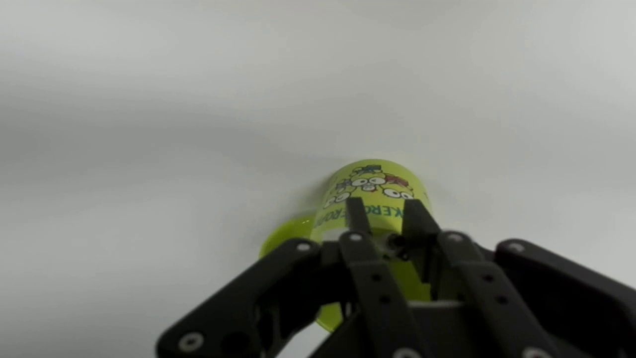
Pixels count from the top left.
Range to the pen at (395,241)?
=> 7.2 inches
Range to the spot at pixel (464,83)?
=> 9.4 inches
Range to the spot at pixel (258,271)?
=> 4.2 inches
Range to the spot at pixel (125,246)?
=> 13.8 inches
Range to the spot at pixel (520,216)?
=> 10.9 inches
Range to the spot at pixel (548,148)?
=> 9.8 inches
